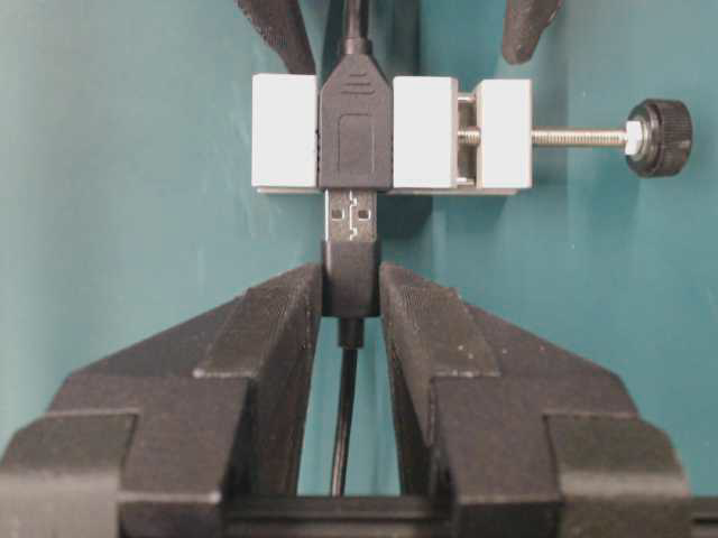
the white block at column 283, row 98 real width ... 1.3 centimeters
the white block at column 283, row 98 measured length ... 2.4 centimeters
